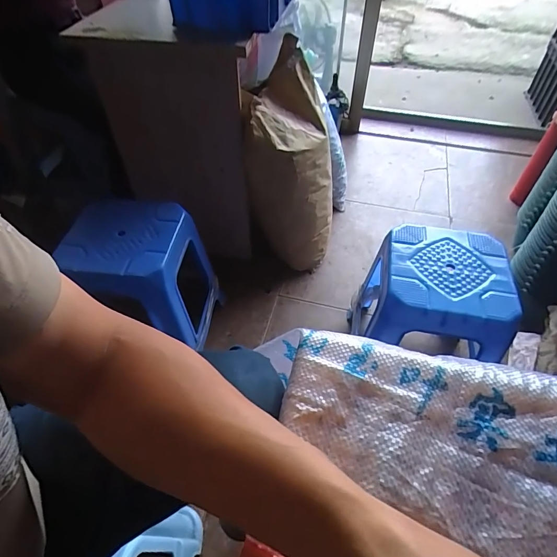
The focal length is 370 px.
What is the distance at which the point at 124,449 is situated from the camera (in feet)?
0.822

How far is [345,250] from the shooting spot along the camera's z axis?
1446 mm

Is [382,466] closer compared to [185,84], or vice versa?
[382,466]

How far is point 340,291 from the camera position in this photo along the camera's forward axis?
4.561 ft

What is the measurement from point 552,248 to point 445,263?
1.441ft

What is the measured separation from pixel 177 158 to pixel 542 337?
47.93 inches

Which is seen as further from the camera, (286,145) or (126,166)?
(126,166)

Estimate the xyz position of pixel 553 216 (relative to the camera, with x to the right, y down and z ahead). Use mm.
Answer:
(755, -171, 1020)

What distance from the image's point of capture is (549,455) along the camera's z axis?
0.949 feet

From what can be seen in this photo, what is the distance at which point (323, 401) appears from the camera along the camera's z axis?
1.038 feet

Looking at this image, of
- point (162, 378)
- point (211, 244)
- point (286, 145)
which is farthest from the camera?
point (211, 244)

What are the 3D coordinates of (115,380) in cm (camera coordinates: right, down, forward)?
(-10.9, 6.8, 24.7)

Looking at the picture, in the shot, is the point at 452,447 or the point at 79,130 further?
the point at 79,130

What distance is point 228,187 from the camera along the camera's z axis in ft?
4.061

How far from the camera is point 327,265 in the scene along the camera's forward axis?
142.3 centimetres

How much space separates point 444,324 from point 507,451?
0.503 m

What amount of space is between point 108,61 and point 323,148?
0.613m

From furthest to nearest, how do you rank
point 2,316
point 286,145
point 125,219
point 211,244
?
point 211,244, point 286,145, point 125,219, point 2,316

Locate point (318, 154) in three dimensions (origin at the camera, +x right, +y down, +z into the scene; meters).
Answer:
(0.122, -0.376, 1.131)

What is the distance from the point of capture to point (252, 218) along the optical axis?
51.44 inches

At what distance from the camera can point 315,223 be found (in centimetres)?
129.9

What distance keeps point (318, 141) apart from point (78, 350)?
1.021 m

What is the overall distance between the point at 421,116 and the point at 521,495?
213.3 cm
